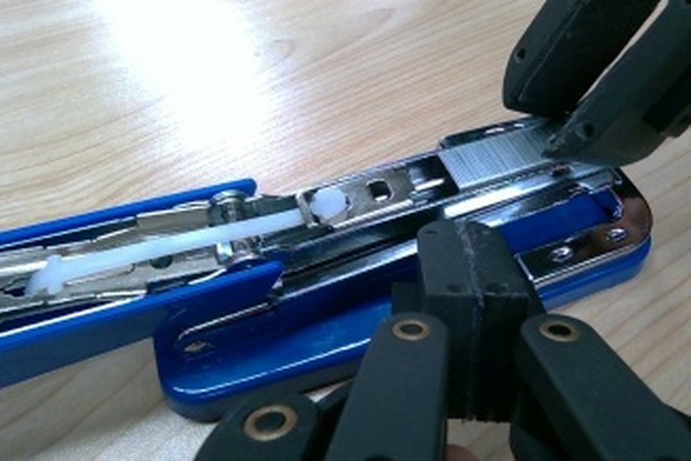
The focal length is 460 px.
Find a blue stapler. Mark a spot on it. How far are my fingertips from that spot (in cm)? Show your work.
Where the fingertips would meet: pixel (449, 283), depth: about 11.4 cm
Blue stapler: pixel (228, 272), depth: about 8.8 cm
Ahead = object depth - fingertip depth = 8.8 - 11.4 = -2.6 cm
Right of the fingertips: about -4.5 cm
Down from the fingertips: about -0.4 cm
Straight-line distance = sqrt(ahead^2 + right^2 + down^2) = sqrt((-2.6)^2 + (-4.5)^2 + (-0.4)^2) = 5.2 cm
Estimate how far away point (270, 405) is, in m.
0.06
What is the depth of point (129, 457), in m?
0.10
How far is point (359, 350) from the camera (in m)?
0.10
